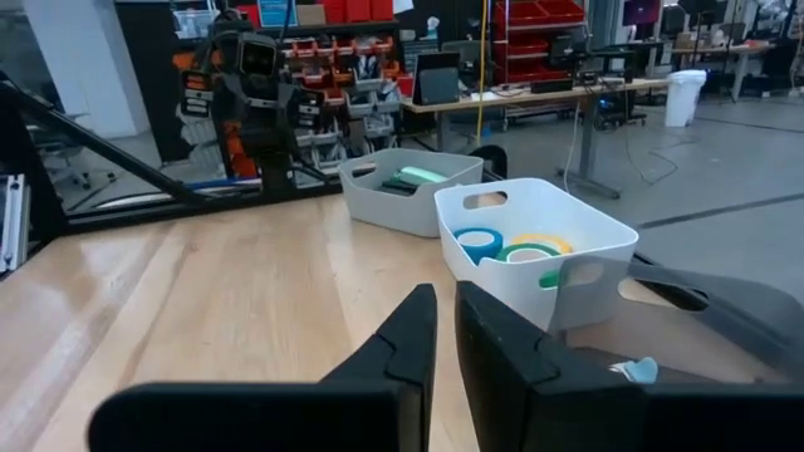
the light grey bin located at <415, 210> depth:
542 millimeters
